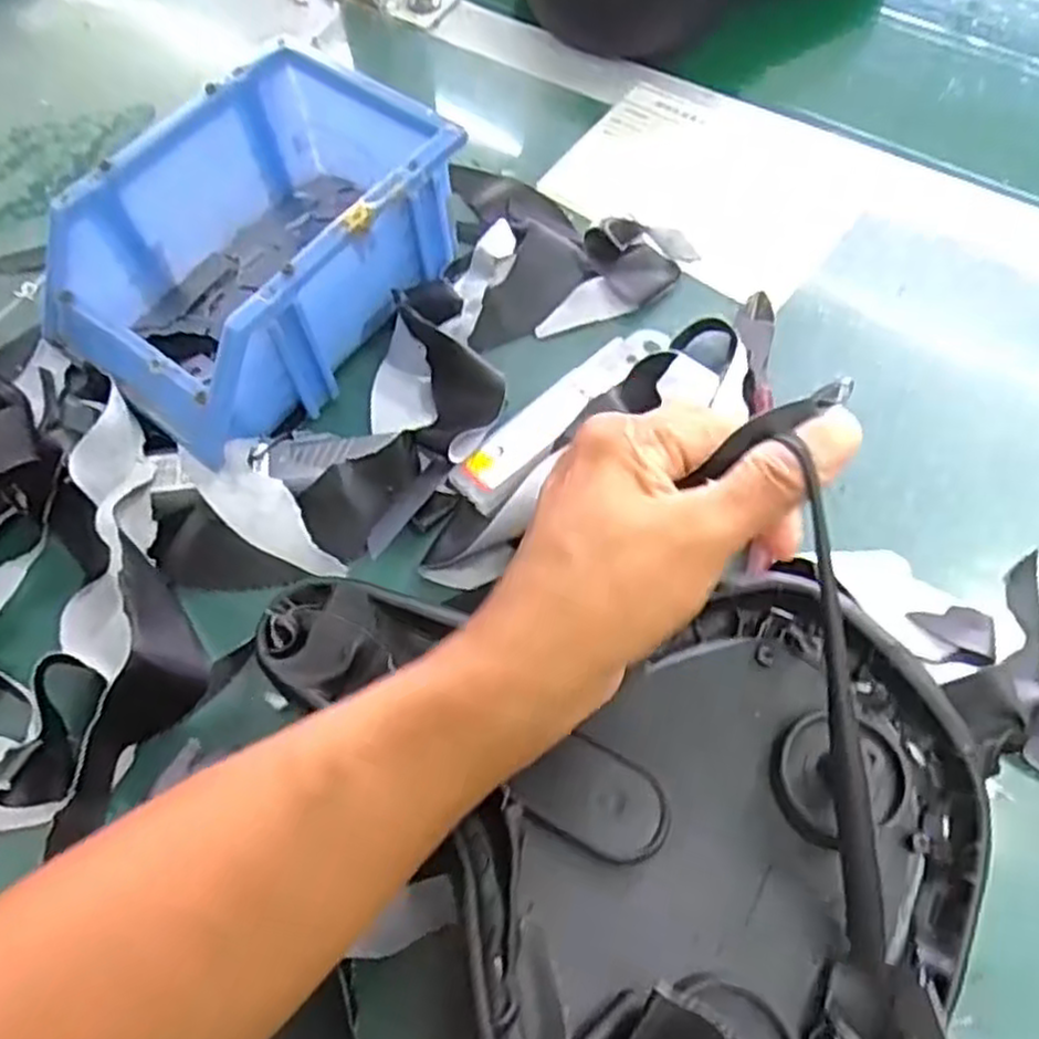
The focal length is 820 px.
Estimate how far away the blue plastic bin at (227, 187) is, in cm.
37.9
